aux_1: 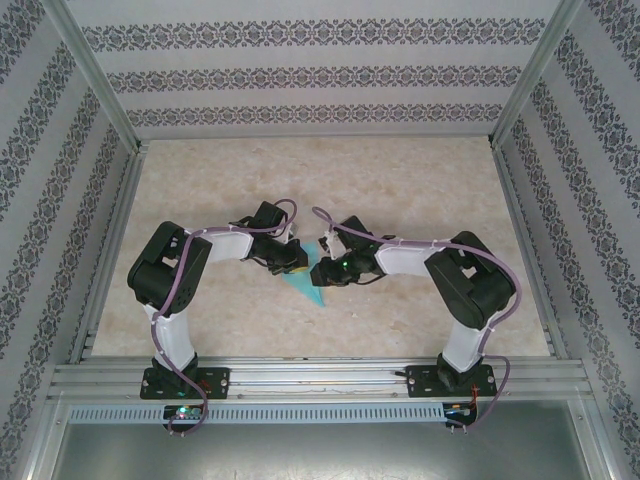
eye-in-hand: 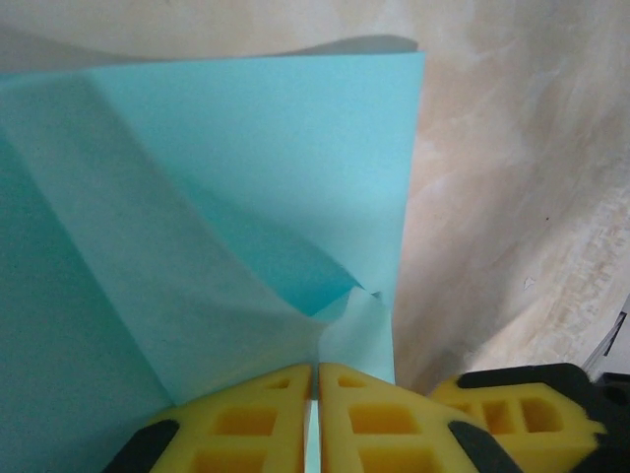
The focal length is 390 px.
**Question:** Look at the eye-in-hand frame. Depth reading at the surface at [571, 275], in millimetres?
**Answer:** About 244 mm.

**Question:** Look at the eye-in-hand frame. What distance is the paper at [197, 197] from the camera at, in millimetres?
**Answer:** About 60 mm.

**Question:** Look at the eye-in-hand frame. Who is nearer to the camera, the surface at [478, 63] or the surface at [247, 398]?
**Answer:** The surface at [247, 398].

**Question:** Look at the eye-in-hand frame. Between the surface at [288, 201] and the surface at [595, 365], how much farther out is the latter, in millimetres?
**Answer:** About 490 mm.

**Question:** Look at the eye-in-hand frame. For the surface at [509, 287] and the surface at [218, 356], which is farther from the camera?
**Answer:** The surface at [509, 287].

